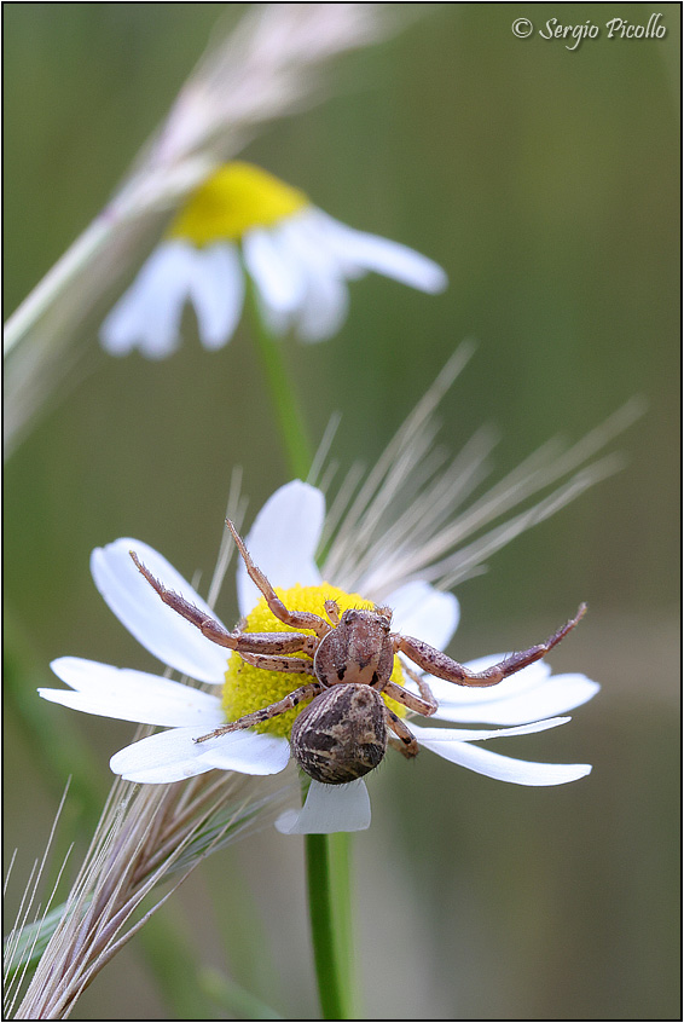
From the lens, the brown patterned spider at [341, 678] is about 0.06 meters away.
